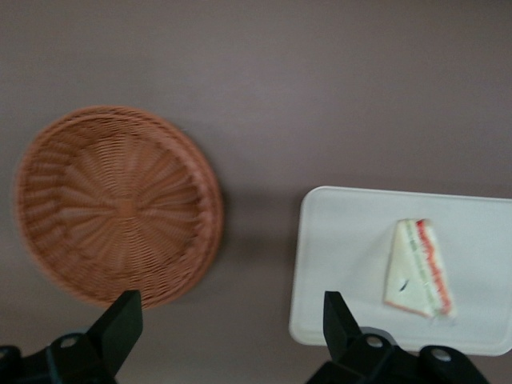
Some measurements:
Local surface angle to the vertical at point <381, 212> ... 89°
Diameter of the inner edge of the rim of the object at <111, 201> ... 273 mm
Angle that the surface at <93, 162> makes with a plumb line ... 90°
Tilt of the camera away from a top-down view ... 10°
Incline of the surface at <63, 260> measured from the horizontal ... 57°
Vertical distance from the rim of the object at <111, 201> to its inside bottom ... 45 mm
